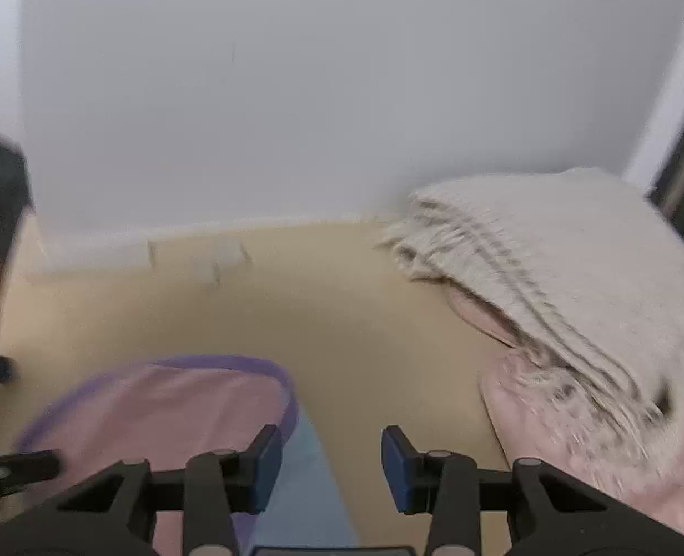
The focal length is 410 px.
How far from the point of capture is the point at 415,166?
0.43 meters

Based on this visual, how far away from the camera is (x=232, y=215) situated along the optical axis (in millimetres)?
373

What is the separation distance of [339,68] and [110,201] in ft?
0.72

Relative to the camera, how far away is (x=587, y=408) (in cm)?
25.0

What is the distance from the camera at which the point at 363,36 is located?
0.31m

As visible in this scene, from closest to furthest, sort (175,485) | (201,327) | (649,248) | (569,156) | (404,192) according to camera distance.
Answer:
(175,485) < (201,327) < (649,248) < (404,192) < (569,156)

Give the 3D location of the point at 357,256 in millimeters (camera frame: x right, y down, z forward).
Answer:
(15, -21, 400)

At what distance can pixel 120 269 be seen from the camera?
0.31m

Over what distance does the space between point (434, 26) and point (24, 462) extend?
0.44 meters

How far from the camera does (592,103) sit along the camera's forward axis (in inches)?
18.67

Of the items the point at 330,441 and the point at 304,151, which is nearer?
the point at 330,441

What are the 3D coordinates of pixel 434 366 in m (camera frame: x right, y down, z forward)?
(0.072, 0.067, 0.309)

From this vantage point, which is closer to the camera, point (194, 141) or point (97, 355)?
point (97, 355)

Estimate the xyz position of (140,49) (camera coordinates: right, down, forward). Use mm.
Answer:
(-141, -170, 239)

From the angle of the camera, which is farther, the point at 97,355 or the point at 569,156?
the point at 569,156

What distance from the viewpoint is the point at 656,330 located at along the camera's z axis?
0.26 metres

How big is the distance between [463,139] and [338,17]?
0.20 metres

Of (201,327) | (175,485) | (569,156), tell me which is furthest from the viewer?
(569,156)

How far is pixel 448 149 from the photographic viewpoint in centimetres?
43.1

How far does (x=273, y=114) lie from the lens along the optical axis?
32.5 centimetres

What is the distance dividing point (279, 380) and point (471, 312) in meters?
0.18

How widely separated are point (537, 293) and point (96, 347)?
12.88 inches

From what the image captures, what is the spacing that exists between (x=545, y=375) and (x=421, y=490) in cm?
23.3
